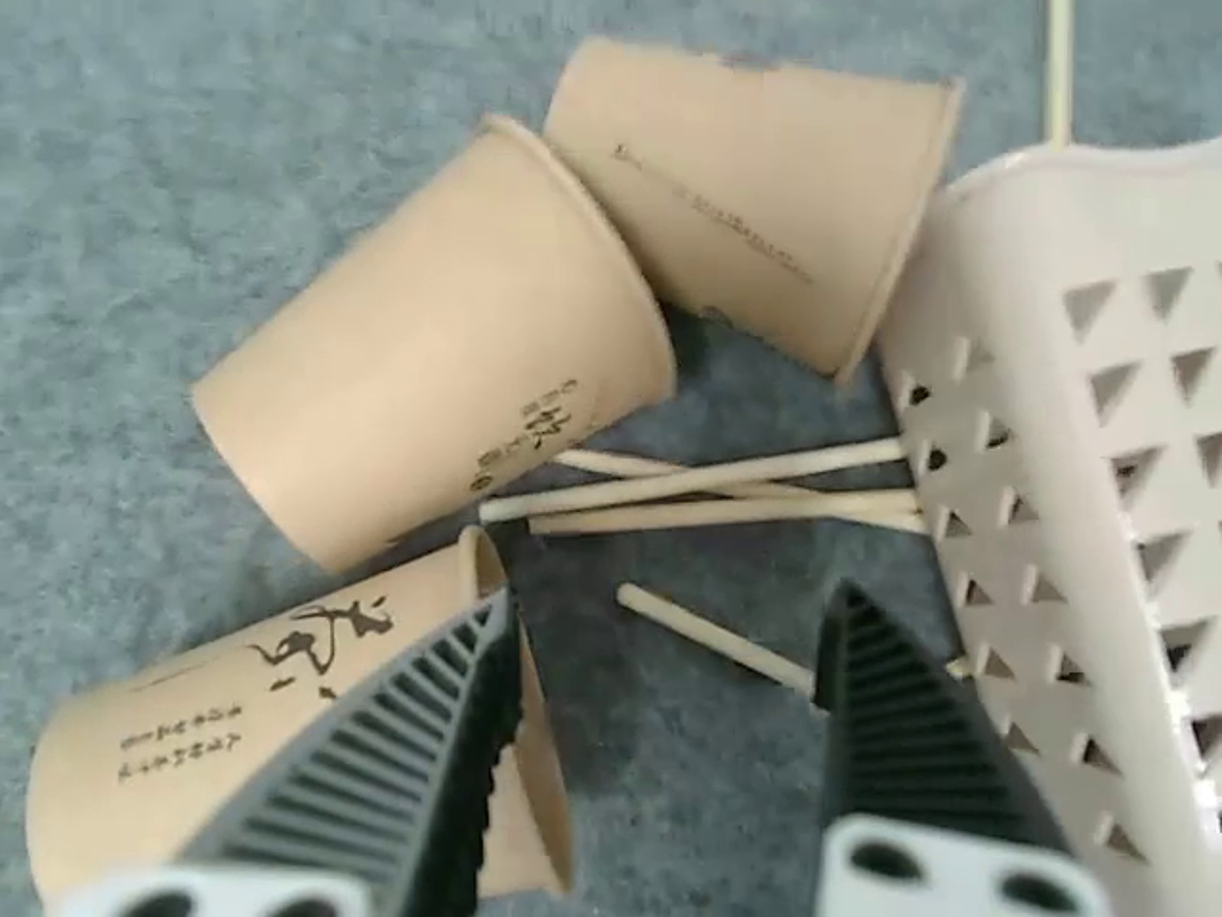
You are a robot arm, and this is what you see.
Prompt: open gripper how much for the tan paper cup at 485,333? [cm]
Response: 5.7 centimeters

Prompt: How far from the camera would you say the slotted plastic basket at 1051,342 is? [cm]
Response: 16.1 centimeters

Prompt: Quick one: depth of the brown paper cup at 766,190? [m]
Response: 0.182 meters

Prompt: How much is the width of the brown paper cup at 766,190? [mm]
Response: 56 millimeters

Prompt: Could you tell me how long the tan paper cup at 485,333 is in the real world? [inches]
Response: 3.3 inches

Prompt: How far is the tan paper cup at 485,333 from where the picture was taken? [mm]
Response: 166 millimeters

